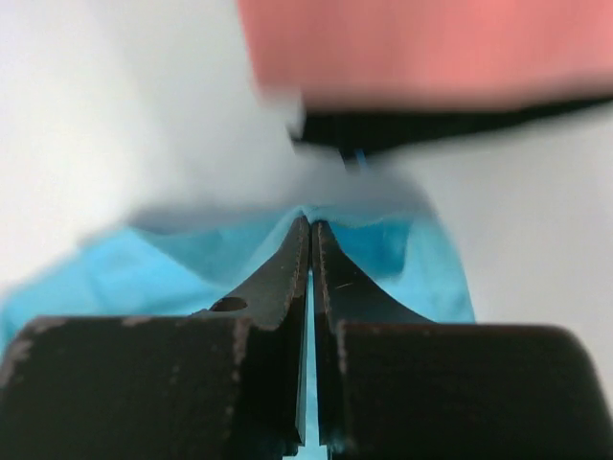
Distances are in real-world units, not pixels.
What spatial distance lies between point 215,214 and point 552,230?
7.94 inches

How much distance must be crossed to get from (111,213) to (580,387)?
0.296 metres

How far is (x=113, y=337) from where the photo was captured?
1.49 inches

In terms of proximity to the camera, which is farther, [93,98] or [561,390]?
[93,98]

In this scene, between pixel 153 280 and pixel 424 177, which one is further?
pixel 153 280

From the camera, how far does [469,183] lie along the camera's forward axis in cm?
20.7

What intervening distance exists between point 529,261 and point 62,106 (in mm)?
325

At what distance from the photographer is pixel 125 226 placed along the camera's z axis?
0.271 m

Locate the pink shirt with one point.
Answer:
[431,48]

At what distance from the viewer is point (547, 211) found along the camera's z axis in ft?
0.657

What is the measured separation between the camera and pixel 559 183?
0.197m

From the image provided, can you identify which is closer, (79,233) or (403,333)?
(403,333)

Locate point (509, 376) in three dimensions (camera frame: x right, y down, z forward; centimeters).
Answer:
(2.0, 1.6, 3.7)

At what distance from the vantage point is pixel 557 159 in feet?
0.639

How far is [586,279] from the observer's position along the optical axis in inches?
7.90

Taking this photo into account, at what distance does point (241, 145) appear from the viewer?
0.239 meters

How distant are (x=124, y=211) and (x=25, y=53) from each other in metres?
0.132

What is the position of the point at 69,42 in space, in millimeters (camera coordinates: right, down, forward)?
(-169, -121, 259)
